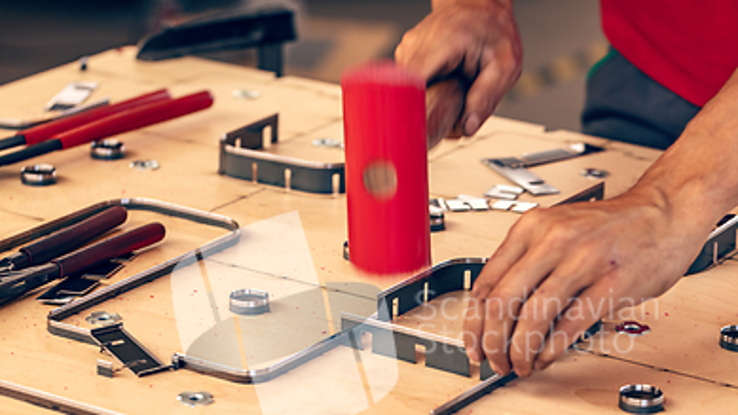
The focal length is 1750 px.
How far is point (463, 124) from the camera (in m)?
1.225
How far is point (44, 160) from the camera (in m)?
1.367
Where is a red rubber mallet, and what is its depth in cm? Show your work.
Location: (386, 169)
Edge pixels: (382, 61), (391, 271)
Size in the image = sqrt((391 - 382)^2 + (271 - 61)^2) = 210 px
Actual size: about 12.9 cm
Distance from the camera = focal length * actual size / size in the image = 1750 * 12.9 / 210 = 107.5 cm
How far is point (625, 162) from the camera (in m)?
1.392
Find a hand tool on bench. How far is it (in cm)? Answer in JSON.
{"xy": [63, 137], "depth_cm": 134.3}
